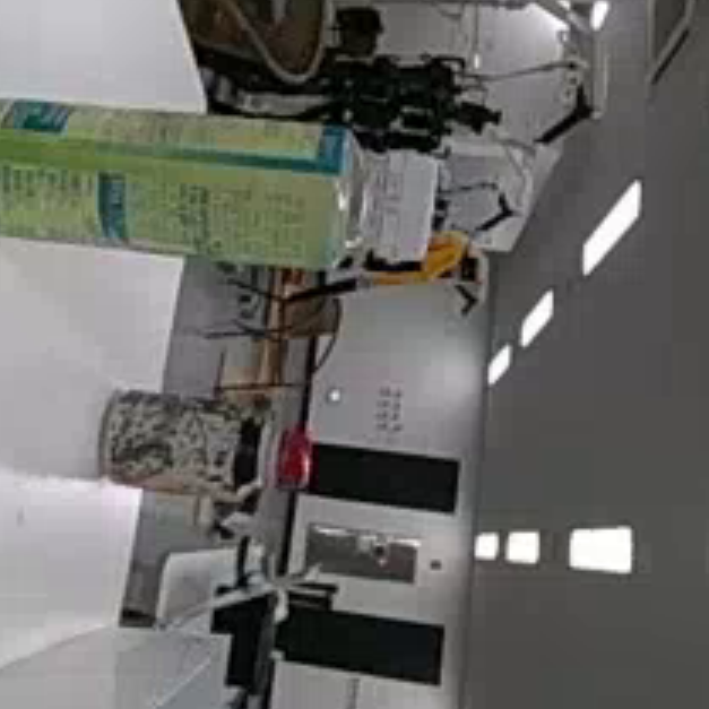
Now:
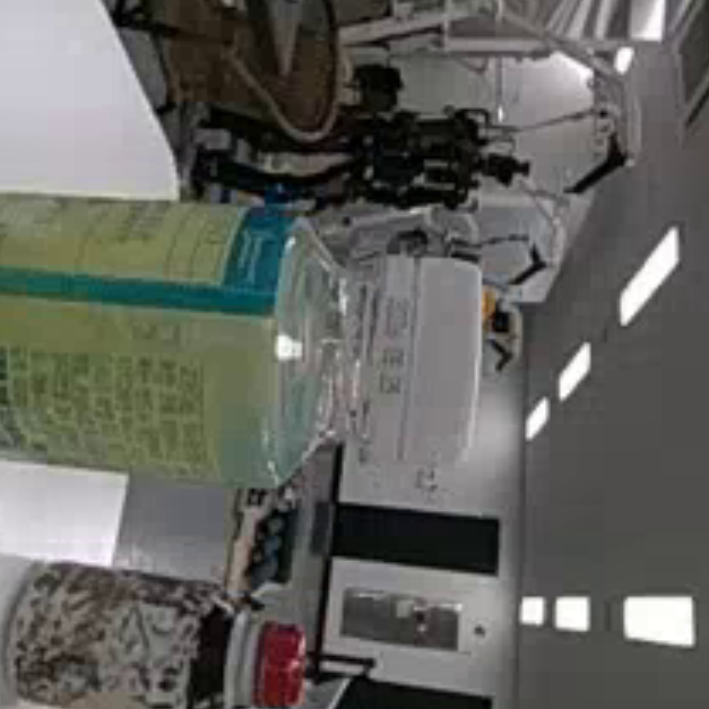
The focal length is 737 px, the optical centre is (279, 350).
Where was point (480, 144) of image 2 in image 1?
[454, 92]
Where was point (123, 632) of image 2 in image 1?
[189, 430]
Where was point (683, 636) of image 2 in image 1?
[622, 563]
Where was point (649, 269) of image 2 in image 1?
[611, 223]
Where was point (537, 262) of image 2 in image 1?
[505, 210]
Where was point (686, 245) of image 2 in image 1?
[647, 199]
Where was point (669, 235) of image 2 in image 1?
[632, 190]
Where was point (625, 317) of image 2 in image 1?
[587, 267]
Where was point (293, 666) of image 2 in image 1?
[304, 457]
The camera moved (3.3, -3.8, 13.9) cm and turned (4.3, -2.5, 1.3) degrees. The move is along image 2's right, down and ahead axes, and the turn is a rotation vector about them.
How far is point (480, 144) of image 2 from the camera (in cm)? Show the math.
In image 1: (454, 92)
Lens distortion: small
With the camera's turn undone = (454, 92) rotated by (-4.3, 2.5, -1.3) degrees = (479, 146)
Parallax in y = 146 - 144 = 2 px, too small to triangulate
Depth ≈ 280.6 cm
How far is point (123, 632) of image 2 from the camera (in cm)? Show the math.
In image 1: (189, 430)
Lens distortion: small
With the camera's turn undone = (189, 430) rotated by (-4.3, 2.5, -1.3) degrees = (223, 488)
Parallax in y = 488 - 632 = -144 px
Pixels from centre = 488 - 350 = 138 px
Depth = (focal length * move down - pixels from centre * move ahead) / parallax = (737 * (-3.8) - 138 * 13.9) / (-144) = (-2800.6 - 1918.2) / (-144) = -4718.8 / (-144) = 32.8 cm
